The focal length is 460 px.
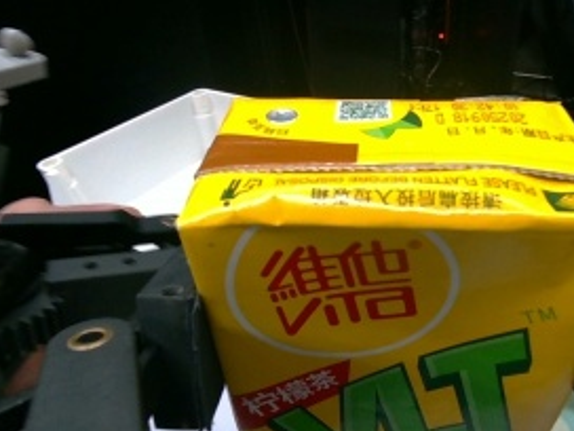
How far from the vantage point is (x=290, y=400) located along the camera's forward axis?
83mm

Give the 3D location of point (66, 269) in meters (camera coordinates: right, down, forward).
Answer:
(-0.062, 0.015, 0.139)

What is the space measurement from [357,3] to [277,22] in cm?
27.5

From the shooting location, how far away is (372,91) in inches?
66.39

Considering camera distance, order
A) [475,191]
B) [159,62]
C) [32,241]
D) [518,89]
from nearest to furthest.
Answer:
[475,191] < [32,241] < [159,62] < [518,89]

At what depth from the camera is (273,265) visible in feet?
0.219

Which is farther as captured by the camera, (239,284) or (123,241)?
(123,241)

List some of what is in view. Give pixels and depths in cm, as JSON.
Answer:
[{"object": "carton", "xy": [406, 279], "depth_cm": 6.5}]

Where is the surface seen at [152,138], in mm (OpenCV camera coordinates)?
(-138, -81, 503)

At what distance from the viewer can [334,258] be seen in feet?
0.212

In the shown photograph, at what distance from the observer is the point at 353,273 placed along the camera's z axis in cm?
6.6

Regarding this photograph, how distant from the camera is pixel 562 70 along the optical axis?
179.5 cm

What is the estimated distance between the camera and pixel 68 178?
0.437 meters

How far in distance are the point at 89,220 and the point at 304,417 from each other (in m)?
0.099

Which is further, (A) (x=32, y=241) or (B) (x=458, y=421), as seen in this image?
(A) (x=32, y=241)

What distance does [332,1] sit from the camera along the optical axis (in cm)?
151.2

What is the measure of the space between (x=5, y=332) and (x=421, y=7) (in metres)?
2.113

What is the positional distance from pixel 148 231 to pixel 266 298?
0.098m
